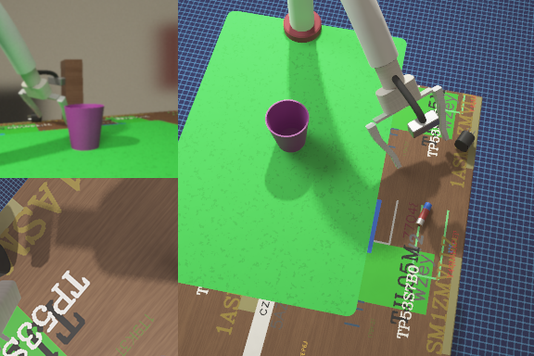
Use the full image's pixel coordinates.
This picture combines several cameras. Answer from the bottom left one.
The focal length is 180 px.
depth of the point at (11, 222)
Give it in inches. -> about 6.1 in
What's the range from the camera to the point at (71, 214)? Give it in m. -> about 0.144 m
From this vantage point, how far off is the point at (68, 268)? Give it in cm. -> about 13.9 cm
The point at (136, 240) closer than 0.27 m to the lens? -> yes
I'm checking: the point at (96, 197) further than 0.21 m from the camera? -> no
